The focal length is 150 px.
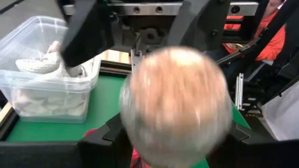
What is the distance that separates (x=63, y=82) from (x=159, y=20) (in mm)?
228

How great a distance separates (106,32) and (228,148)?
0.450 feet

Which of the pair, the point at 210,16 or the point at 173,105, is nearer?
the point at 173,105

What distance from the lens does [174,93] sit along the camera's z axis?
2.61 inches

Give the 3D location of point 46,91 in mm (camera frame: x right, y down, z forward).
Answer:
(-214, 11, 307)

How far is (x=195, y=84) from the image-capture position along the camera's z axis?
0.221ft

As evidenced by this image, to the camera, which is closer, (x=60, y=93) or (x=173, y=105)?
(x=173, y=105)

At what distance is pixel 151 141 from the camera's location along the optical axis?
64 mm

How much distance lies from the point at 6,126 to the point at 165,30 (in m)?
0.420

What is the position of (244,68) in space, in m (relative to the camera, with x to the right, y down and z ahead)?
(0.379, -0.074, 0.608)

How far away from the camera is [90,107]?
44.7 cm

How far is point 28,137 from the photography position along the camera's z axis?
34.8 centimetres

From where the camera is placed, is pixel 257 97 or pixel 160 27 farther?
pixel 257 97

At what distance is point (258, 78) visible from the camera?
738mm

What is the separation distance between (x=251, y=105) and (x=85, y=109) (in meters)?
0.784

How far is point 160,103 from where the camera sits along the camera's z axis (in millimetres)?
65

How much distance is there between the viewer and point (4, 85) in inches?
10.64

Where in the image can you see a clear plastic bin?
[49, 81]
